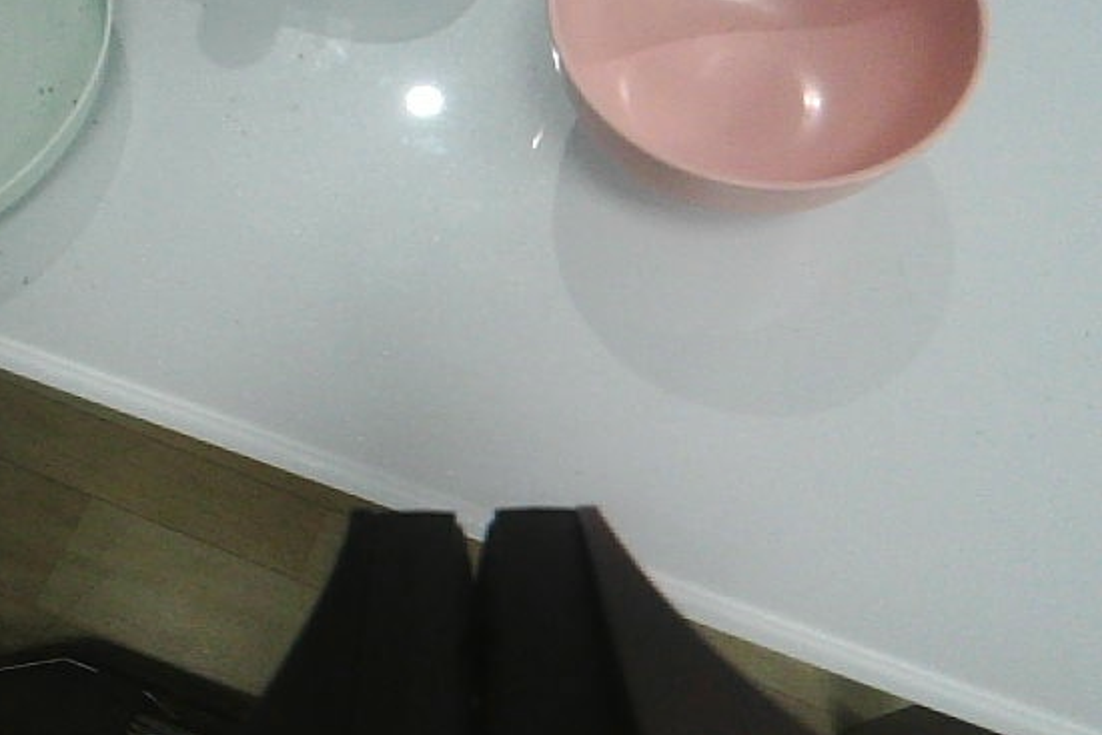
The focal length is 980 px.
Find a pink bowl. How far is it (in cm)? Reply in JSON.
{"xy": [768, 21], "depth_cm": 34.7}
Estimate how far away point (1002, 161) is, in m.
0.35
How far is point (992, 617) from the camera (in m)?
0.29
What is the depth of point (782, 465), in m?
0.31
